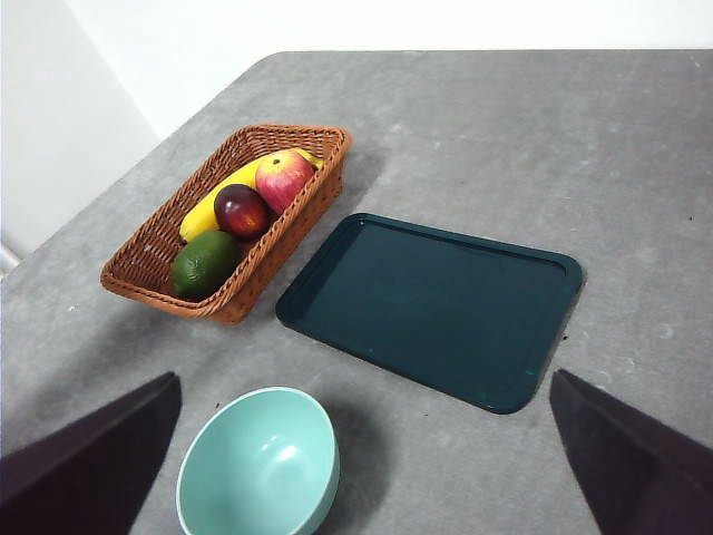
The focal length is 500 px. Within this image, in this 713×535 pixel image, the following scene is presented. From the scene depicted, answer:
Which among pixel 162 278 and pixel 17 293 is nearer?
pixel 162 278

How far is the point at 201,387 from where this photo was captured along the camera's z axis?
1.604 feet

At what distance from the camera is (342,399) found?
17.17 inches

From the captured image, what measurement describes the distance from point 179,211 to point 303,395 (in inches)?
13.52

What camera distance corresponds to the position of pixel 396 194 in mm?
603

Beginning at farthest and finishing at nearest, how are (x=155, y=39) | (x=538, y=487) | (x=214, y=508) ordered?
(x=155, y=39)
(x=214, y=508)
(x=538, y=487)

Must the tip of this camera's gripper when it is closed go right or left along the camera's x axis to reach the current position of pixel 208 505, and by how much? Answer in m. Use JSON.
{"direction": "left", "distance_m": 0.116}

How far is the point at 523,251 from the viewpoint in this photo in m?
0.479

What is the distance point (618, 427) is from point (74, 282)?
72.5 centimetres

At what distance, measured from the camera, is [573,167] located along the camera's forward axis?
546mm

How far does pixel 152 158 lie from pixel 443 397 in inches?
26.93

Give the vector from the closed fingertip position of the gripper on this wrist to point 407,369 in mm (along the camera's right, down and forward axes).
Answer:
(34, 59, 304)

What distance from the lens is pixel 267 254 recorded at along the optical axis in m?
0.524

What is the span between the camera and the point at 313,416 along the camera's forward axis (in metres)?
0.380

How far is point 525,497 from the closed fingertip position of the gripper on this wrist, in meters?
0.276

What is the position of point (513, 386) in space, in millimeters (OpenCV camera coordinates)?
(115, 94, 393)

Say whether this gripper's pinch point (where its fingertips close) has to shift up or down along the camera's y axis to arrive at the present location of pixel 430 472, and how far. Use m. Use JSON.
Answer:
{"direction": "down", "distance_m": 0.123}

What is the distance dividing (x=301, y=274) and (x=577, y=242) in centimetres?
28.1

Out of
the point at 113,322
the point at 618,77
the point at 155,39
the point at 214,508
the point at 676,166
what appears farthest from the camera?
the point at 155,39

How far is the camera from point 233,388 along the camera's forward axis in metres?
0.477

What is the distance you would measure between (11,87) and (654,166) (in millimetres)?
1273

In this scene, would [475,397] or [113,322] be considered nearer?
[475,397]

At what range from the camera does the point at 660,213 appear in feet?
1.546

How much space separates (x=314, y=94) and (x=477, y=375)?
0.604 meters

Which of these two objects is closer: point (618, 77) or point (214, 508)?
point (214, 508)

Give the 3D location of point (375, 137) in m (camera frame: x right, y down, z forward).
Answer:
(0.015, -0.179, 0.699)

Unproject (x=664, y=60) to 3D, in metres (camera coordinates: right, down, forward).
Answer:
(0.372, -0.255, 0.626)
